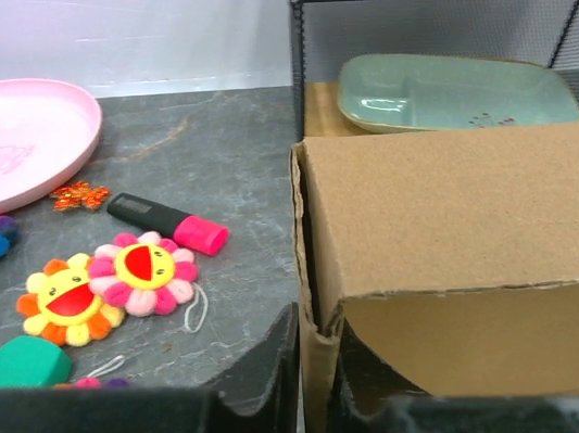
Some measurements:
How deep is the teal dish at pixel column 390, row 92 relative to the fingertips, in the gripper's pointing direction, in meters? 0.316 metres.
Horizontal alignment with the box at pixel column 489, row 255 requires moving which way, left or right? Right.
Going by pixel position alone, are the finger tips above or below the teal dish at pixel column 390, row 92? Below.
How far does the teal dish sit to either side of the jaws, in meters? 0.074 metres to the right.
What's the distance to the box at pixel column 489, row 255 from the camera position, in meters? 0.094 metres.
